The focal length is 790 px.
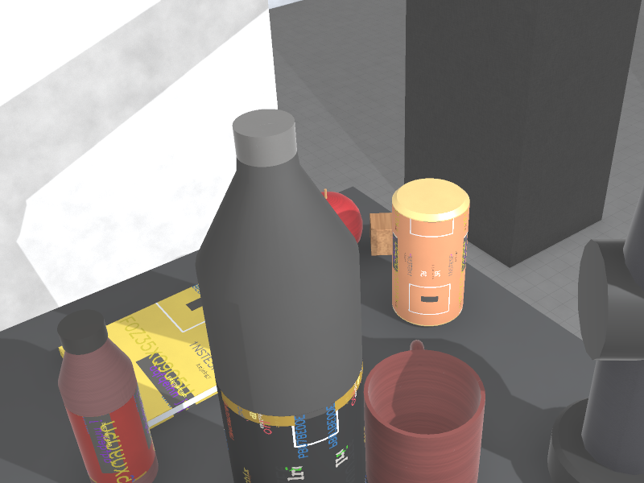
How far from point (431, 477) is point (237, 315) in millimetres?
214

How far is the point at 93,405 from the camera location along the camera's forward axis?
0.522 meters

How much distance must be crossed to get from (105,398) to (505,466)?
0.966 feet

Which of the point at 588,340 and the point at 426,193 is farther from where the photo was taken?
the point at 426,193

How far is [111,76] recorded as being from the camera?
885 millimetres

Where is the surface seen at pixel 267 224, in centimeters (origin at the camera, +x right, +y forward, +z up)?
(-2.6, 38.2, 0.8)

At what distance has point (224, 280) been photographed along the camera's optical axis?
394 millimetres

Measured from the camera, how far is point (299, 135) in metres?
2.704

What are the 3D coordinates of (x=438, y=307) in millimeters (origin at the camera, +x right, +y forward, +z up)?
(103, 699, -58)

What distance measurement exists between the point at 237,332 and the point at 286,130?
0.351 ft

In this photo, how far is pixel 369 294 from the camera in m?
0.760

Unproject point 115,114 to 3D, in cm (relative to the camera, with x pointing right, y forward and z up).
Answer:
(-23.8, 90.9, 14.6)

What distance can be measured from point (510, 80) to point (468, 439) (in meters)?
1.396

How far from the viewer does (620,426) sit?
512 mm

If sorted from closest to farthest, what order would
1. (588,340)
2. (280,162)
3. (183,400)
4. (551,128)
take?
(280,162), (588,340), (183,400), (551,128)

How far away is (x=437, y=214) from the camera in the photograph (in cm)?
64.7

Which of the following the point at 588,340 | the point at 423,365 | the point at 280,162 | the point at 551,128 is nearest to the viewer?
the point at 280,162

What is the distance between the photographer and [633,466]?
0.527 metres

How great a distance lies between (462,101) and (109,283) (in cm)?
119.1

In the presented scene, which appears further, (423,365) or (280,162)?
(423,365)

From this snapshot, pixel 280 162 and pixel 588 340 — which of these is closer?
pixel 280 162

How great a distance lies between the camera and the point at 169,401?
64.4 cm

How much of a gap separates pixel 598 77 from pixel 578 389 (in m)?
1.407
